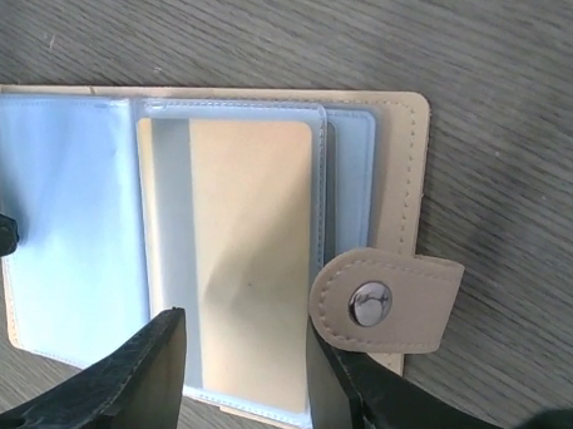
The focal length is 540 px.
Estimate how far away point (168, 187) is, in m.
0.164
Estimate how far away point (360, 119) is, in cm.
13.5
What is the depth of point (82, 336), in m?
0.199
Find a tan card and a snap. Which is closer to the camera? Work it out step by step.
Tan card: at (242, 212), depth ≈ 15.4 cm
Snap: at (370, 302), depth ≈ 12.8 cm
Depths: 12.8 < 15.4
Answer: snap
